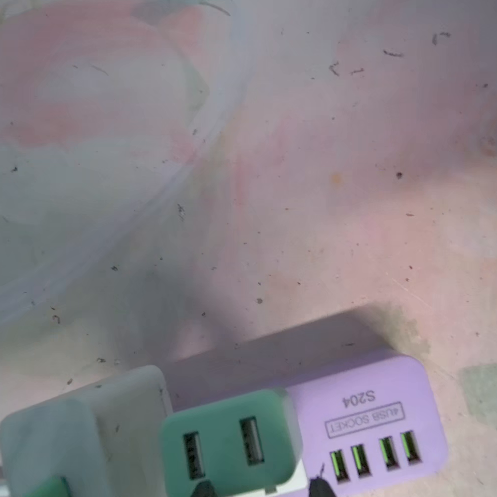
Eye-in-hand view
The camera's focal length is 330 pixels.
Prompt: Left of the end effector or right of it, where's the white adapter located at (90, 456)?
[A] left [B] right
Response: [A]

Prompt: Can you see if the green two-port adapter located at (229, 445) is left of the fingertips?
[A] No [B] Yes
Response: [B]

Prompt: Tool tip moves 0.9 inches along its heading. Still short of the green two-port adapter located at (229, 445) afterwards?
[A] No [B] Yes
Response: [A]

